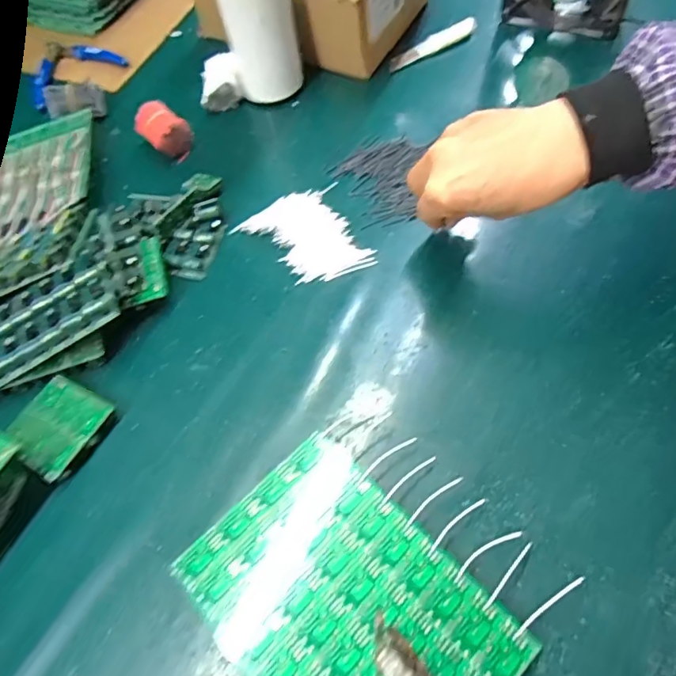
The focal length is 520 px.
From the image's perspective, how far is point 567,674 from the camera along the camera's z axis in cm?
26.8

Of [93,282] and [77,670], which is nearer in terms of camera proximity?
[77,670]

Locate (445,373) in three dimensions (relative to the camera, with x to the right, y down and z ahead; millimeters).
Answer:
(74, 24, 361)

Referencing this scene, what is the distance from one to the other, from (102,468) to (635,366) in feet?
1.191

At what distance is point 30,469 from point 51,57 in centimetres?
49.9

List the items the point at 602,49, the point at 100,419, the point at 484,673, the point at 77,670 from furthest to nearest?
the point at 602,49 → the point at 100,419 → the point at 77,670 → the point at 484,673

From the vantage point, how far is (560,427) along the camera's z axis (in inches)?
13.07

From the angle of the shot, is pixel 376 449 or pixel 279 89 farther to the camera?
pixel 279 89

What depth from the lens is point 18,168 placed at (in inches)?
18.84

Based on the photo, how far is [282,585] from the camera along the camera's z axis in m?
0.292

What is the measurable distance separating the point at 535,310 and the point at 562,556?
17.1 centimetres

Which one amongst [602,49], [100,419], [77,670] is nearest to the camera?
[77,670]

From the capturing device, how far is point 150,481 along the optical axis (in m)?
0.343

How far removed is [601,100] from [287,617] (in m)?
0.332

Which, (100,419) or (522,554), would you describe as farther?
(100,419)

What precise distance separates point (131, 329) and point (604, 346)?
35.0 centimetres

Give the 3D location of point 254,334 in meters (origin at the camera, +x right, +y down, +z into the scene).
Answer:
(-0.064, -0.003, 0.397)

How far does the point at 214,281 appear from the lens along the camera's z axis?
0.426 m

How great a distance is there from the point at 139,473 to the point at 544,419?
10.53 inches

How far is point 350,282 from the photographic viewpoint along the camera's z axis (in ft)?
1.346

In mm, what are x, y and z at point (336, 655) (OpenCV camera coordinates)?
(-1, 166, 274)

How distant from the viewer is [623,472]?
0.313 m

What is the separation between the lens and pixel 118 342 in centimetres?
40.4
